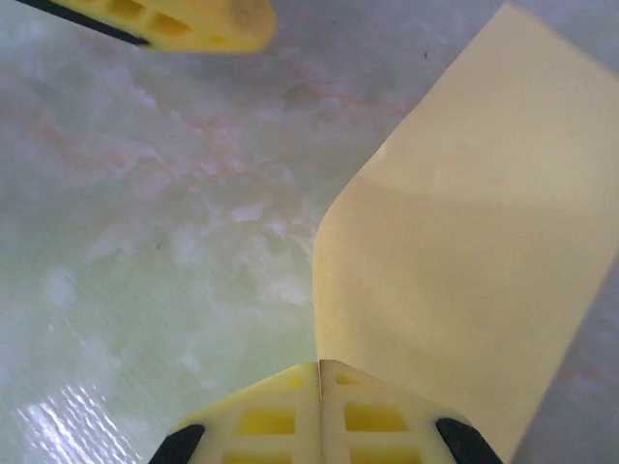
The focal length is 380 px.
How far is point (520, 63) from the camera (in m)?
0.193
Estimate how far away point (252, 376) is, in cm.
13.4
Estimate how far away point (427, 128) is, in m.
0.177
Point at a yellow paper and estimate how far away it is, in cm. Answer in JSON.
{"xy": [467, 246], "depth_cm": 15.0}
